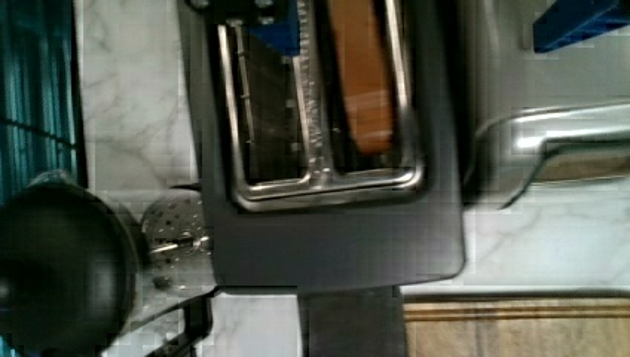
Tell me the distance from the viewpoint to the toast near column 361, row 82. Approximately 16.3 cm.
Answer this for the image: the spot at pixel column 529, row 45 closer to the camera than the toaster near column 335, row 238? Yes.
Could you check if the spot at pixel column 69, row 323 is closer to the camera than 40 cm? Yes.
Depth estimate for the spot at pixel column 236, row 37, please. Approximately 26.3 cm.
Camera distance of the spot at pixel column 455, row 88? Approximately 21.9 cm.
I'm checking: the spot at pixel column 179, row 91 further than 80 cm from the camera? No.
